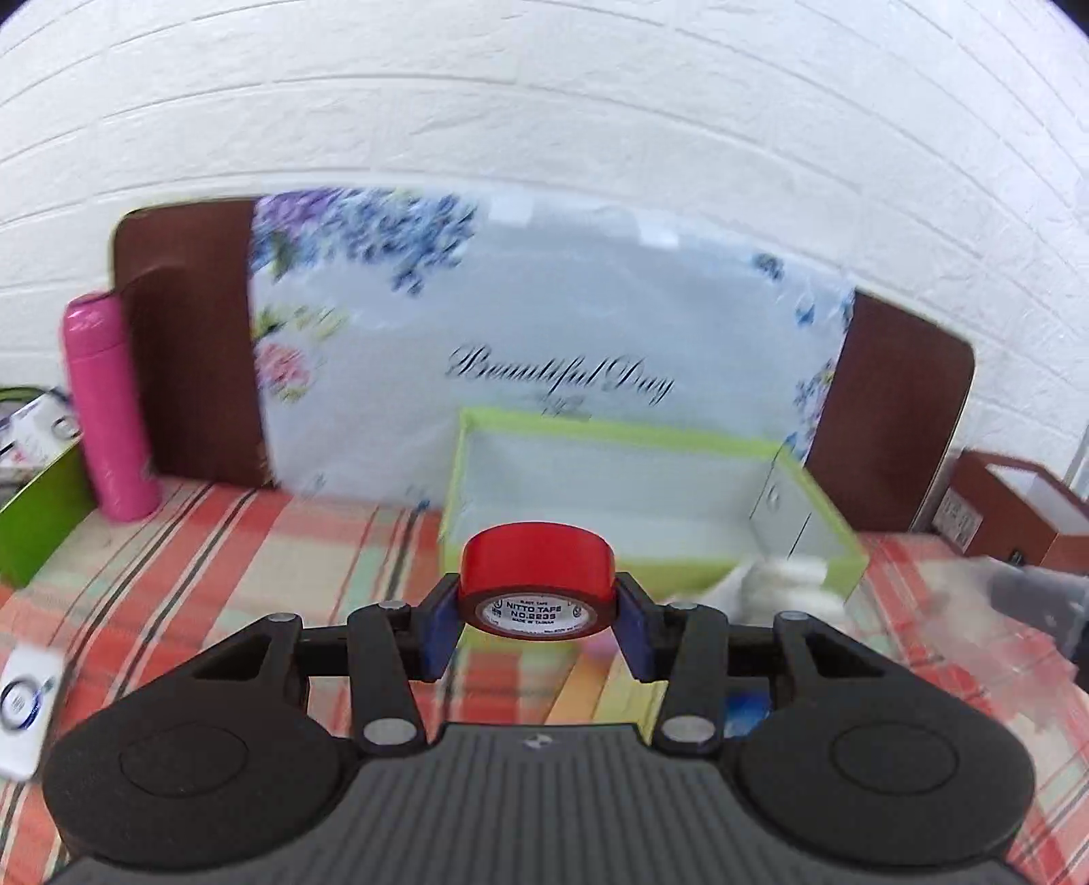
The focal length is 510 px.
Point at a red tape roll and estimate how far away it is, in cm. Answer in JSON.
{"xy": [536, 587], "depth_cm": 12.2}
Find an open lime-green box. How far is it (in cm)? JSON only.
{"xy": [640, 443], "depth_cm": 39.4}
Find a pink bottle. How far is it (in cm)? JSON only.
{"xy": [109, 409], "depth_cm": 29.1}
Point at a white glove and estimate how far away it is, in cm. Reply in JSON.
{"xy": [783, 579], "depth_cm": 23.2}
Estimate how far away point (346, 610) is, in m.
0.302
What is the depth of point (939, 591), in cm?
37.6
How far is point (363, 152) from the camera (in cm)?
29.8
